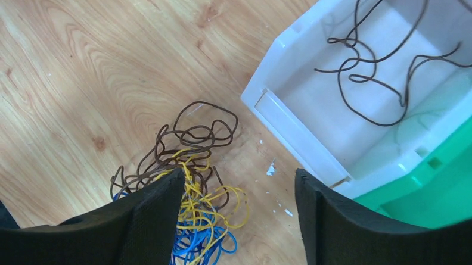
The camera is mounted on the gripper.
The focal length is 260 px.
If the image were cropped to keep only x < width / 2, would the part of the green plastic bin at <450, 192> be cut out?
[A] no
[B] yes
B
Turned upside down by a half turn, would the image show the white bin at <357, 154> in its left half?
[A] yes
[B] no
A
